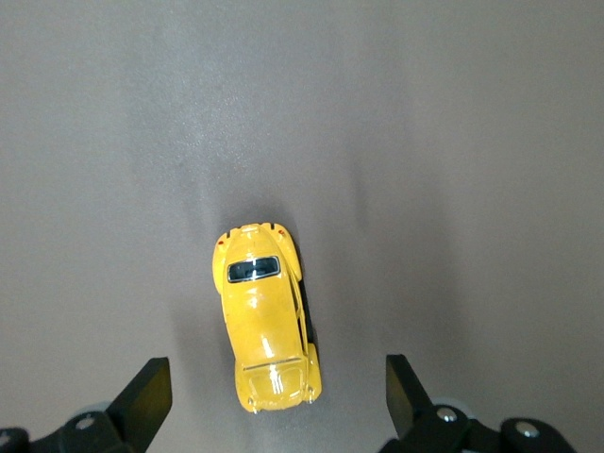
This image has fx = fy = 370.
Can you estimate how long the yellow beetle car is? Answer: 4 inches.
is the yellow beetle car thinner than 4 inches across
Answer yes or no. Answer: Yes.
